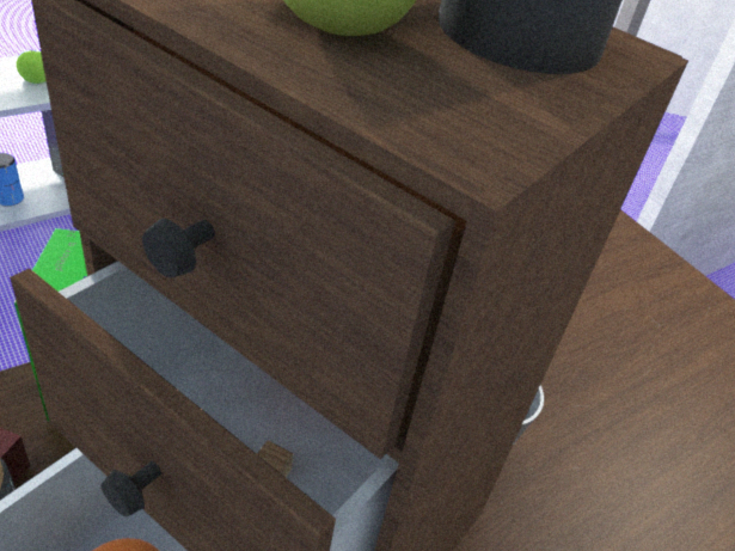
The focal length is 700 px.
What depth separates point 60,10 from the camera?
0.34 m

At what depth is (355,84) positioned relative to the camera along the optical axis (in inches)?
11.73

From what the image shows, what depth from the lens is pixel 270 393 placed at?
1.839 feet

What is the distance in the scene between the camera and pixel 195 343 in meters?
0.59

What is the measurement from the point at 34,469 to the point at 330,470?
32.5 centimetres

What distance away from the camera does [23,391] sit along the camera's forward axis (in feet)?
2.42

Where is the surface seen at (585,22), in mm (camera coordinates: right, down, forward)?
(101, -117, 320)

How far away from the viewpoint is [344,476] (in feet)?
1.69

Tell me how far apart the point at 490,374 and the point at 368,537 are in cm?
12.9

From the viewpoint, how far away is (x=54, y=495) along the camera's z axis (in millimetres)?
549

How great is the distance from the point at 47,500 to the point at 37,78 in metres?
1.41

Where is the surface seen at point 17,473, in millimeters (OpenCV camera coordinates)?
(-315, 179, 663)

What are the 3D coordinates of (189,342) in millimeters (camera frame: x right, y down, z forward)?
(-144, 54, 585)

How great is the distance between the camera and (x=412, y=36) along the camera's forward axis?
1.125ft

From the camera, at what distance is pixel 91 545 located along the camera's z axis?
0.62 metres
